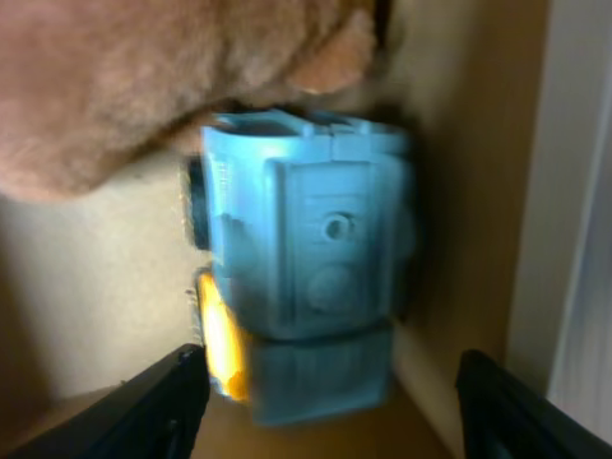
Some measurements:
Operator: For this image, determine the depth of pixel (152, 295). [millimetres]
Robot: 162
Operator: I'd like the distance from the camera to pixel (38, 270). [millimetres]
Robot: 149
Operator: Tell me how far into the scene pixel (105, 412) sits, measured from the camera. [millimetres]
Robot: 69
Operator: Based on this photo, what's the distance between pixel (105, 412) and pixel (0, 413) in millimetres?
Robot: 130
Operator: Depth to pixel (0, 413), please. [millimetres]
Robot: 162
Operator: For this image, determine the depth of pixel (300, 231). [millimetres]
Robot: 93
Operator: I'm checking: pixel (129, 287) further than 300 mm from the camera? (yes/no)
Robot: no
